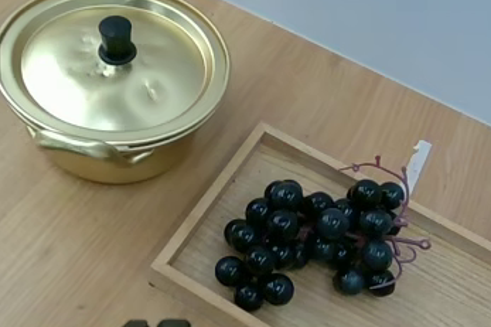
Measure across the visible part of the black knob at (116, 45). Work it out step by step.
Physical size ≈ 3.3 cm
Edges: (116, 16), (116, 65)
Apparent size = 65 - 16 = 49 px
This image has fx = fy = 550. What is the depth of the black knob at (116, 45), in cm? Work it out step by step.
Distance = focal length × physical size / apparent size = 550 × 3.3 / 49 = 37.0 cm
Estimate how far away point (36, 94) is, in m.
0.373
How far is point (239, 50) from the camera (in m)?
0.528
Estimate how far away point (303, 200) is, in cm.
37.2
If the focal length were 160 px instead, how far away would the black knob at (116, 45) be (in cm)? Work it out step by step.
Distance = focal length × physical size / apparent size = 160 × 3.3 / 49 = 10.8 cm
